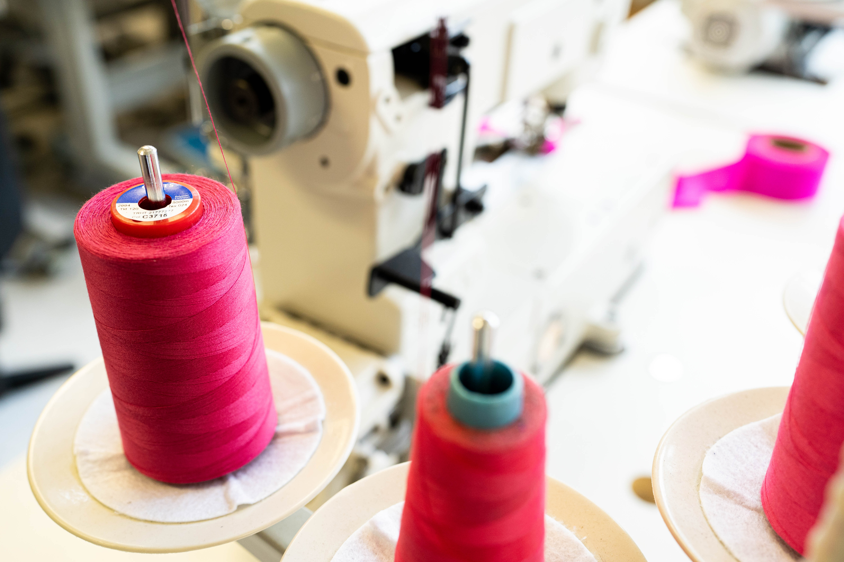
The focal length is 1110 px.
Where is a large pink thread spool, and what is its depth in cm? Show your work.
Location: (180, 335)
Edge pixels: (142, 161), (207, 479)
Size in pixels = sqrt((207 - 142)^2 + (479 - 161)^2) = 325 px
True size ≈ 13.7 cm
Depth = focal length * true size / size in pixels = 1110 * 13.7 / 325 = 46.8 cm
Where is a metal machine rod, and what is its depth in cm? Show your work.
Location: (151, 174)
Edge pixels: (145, 146), (157, 202)
Size in pixels = sqrt((157 - 145)^2 + (202 - 146)^2) = 57 px
True size ≈ 2.3 cm
Depth = focal length * true size / size in pixels = 1110 * 2.3 / 57 = 44.8 cm
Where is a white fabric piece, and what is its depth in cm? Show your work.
Location: (210, 493)
Edge pixels: (85, 486), (321, 425)
Size in pixels = sqrt((321 - 85)^2 + (486 - 425)^2) = 244 px
True size ≈ 11.2 cm
Depth = focal length * true size / size in pixels = 1110 * 11.2 / 244 = 51.0 cm
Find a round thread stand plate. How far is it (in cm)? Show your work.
Location: (193, 534)
Edge pixels: (36, 494), (358, 423)
Size in pixels = sqrt((358 - 36)^2 + (494 - 423)^2) = 330 px
True size ≈ 14.8 cm
Depth = focal length * true size / size in pixels = 1110 * 14.8 / 330 = 49.8 cm
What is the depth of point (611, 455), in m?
0.698
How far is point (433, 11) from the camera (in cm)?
65.4
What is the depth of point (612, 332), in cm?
83.7
